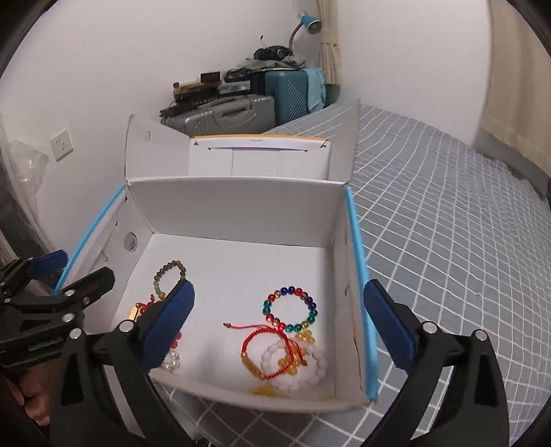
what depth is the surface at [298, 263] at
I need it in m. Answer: About 0.31 meters.
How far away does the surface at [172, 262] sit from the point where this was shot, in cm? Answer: About 30 centimeters.
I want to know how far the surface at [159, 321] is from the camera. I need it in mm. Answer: About 69 millimeters.
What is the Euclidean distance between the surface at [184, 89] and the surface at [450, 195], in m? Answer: About 0.99 meters.
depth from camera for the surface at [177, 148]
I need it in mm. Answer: About 416 millimeters.
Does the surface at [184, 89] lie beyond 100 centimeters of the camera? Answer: No.
